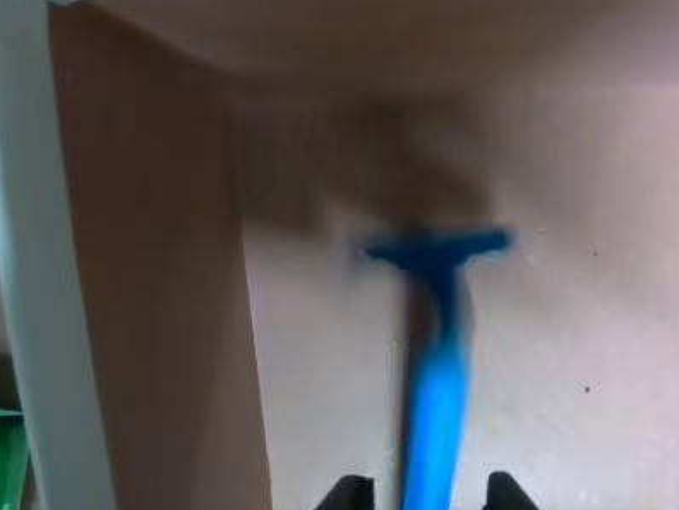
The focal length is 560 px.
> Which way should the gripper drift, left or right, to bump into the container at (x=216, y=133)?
left
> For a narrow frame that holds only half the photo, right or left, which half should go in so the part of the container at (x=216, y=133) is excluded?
right
